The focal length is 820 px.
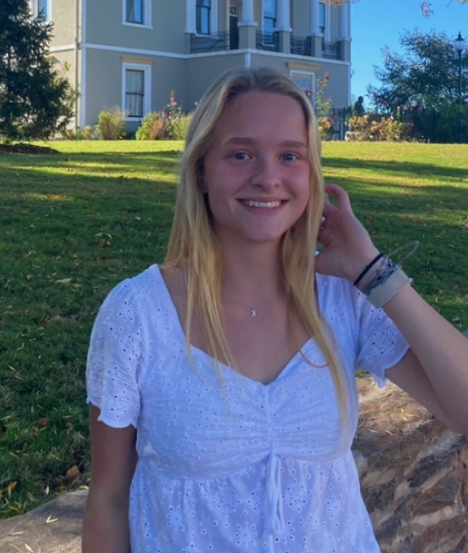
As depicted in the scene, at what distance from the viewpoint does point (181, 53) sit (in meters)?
28.3

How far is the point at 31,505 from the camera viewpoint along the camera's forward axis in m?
2.63

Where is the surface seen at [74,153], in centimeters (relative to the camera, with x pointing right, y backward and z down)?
(-281, -1440, -216)

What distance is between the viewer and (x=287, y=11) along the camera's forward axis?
2856cm

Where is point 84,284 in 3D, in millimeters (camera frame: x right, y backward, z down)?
(-920, -5042, 51)

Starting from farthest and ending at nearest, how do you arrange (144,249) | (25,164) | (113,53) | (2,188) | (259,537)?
(113,53)
(25,164)
(2,188)
(144,249)
(259,537)

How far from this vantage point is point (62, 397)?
3.49m

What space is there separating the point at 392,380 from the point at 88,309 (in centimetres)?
289

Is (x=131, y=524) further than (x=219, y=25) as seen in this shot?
No

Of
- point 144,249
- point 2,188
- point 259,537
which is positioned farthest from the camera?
point 2,188

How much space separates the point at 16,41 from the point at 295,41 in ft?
50.0

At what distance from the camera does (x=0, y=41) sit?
17.1 metres

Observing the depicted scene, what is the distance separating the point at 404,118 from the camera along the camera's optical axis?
2423 centimetres

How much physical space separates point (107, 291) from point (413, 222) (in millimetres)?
4139

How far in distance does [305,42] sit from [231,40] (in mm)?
3021

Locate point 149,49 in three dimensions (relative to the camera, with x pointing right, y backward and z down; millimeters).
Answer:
(-2814, -27330, -7593)

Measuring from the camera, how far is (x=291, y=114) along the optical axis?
178 cm

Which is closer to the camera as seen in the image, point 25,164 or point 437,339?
point 437,339

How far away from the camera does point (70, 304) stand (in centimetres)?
460

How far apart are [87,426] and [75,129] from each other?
22.0m

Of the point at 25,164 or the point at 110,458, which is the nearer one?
the point at 110,458

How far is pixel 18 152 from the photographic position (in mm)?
14683

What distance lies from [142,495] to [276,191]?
2.25ft
